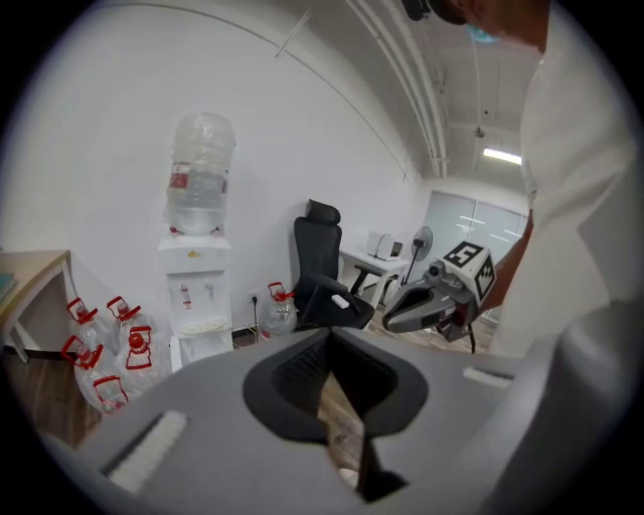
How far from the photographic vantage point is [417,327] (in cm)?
18.6

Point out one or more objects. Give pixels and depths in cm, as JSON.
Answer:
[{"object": "dispenser", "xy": [196, 293], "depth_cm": 54.4}]

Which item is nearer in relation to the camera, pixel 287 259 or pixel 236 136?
pixel 236 136

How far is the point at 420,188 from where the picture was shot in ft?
10.60

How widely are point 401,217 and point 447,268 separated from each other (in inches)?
114.01

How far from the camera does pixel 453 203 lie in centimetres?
286.5

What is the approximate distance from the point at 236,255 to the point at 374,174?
1.73 meters

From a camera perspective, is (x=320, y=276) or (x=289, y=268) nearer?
(x=320, y=276)

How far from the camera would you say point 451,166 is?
2709mm

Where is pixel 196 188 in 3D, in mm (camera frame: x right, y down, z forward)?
(-484, -258, 452)

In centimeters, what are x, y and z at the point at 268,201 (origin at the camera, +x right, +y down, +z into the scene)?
(-36.1, -35.5, 92.7)

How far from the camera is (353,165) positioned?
1374mm

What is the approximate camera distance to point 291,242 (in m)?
1.17

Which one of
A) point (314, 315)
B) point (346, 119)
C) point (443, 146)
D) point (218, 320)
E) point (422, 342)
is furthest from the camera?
point (443, 146)

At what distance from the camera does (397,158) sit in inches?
78.53

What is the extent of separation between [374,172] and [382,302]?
5.946ft

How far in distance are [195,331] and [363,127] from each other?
6.978 ft

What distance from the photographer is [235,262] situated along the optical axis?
0.90m
